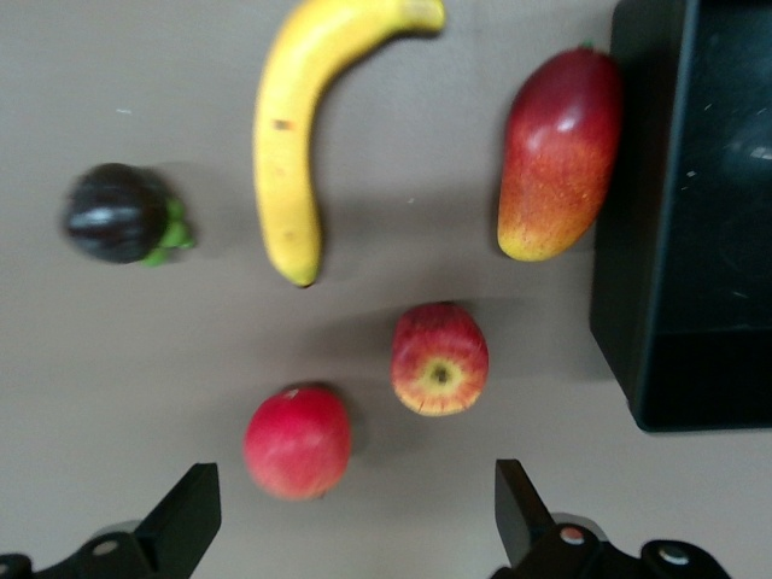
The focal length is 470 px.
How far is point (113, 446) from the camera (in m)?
0.401
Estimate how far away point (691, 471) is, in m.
0.385
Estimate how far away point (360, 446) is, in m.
0.389
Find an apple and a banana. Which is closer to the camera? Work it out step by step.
Apple: pixel (438, 346), depth ≈ 29.1 cm
Banana: pixel (326, 35), depth ≈ 25.2 cm
Compare the depths: 25.2 < 29.1
Answer: banana
